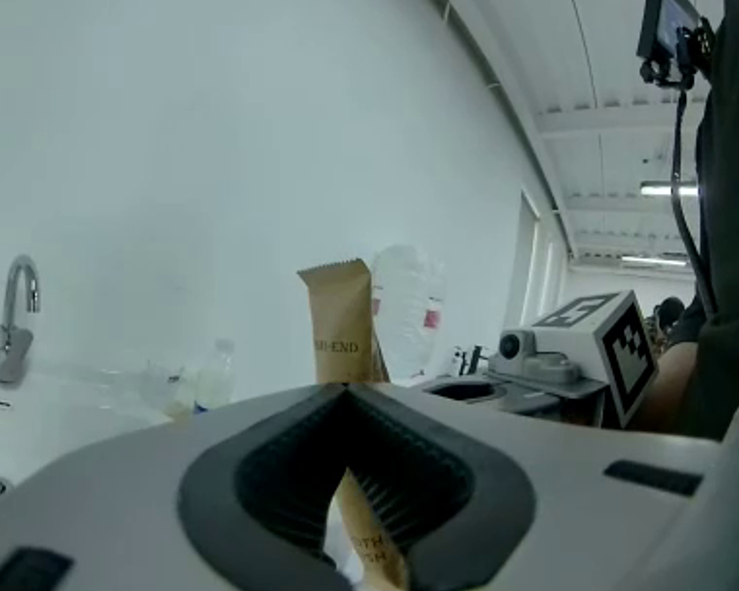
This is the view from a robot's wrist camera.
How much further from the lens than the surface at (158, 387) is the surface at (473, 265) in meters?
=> Approximately 1.30 m.
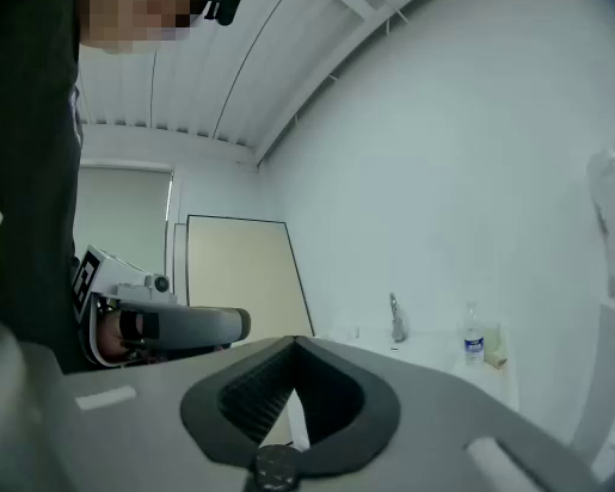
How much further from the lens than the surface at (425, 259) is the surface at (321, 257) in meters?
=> Approximately 0.56 m.
